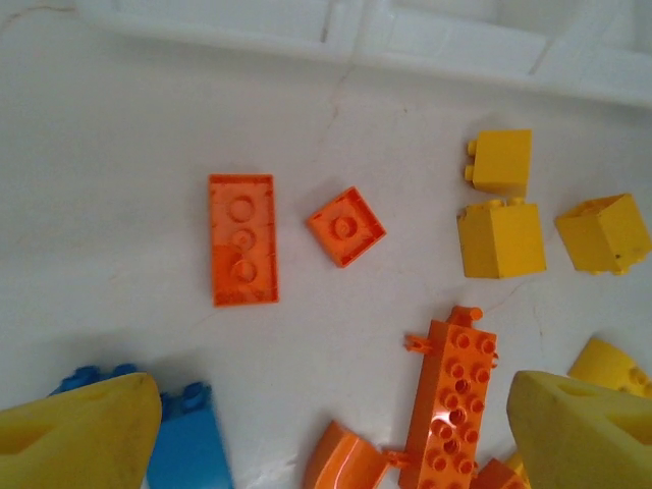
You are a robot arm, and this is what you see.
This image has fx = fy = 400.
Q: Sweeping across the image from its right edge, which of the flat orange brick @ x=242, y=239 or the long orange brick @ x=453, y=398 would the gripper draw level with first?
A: The long orange brick
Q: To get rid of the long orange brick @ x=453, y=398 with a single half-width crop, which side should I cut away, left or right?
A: Right
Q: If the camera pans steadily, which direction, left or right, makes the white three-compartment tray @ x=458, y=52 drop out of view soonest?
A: Left
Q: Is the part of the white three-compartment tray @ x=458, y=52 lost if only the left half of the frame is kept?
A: Yes
